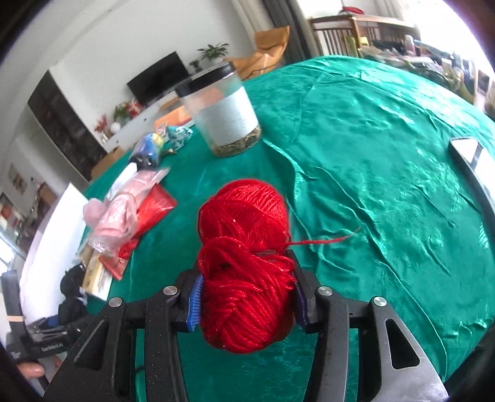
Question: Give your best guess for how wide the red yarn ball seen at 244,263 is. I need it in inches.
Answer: I'd put it at 2.0 inches.

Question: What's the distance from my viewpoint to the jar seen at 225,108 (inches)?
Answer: Somewhere near 8.1 inches.

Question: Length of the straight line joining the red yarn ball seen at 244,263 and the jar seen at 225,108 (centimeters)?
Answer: I'd say 18.6 centimeters.

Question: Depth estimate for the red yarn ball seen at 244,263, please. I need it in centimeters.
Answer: The depth is 9.1 centimeters.

